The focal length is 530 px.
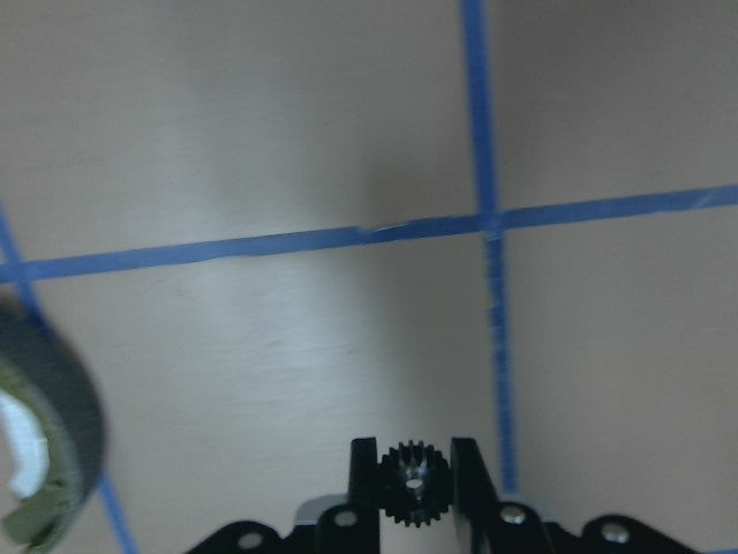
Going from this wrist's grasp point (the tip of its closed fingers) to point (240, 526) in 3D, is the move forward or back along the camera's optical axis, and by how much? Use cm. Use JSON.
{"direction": "back", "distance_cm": 5.4}

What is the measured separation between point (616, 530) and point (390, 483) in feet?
0.206

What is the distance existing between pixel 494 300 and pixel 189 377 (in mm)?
170

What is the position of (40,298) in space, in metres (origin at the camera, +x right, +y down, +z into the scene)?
(-0.171, 0.010, 0.276)

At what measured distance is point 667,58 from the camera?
23.6cm

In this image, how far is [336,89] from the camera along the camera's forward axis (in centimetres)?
24.0

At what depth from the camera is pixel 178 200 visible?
0.846 ft

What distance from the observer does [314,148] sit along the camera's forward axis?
0.818ft

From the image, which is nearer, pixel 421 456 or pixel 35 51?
pixel 421 456

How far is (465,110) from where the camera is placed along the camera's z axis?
9.59 inches

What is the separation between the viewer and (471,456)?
0.471 ft

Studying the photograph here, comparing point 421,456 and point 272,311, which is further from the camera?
point 272,311

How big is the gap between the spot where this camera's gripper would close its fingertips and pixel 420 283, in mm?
127

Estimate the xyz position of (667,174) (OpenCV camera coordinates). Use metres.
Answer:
(0.140, -0.050, 0.254)

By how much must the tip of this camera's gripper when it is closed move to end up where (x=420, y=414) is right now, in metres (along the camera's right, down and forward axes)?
(0.015, 0.019, 0.142)

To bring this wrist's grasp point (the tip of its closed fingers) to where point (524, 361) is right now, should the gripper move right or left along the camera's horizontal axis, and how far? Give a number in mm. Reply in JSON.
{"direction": "right", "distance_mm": 70}

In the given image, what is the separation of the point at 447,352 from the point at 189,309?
0.454 ft

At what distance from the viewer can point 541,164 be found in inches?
9.93

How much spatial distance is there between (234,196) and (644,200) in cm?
19.8

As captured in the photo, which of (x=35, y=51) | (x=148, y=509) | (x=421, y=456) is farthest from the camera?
(x=148, y=509)

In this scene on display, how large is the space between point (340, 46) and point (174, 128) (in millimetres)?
84

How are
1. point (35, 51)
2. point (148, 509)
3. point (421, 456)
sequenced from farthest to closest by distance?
point (148, 509) → point (35, 51) → point (421, 456)

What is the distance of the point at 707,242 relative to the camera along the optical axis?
266 millimetres

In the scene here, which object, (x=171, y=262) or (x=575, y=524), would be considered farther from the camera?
(x=575, y=524)

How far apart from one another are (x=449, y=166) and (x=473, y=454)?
0.483 ft

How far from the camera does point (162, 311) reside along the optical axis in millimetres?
279

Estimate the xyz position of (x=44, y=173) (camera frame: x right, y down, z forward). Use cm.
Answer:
(-15.5, -5.0, 25.3)
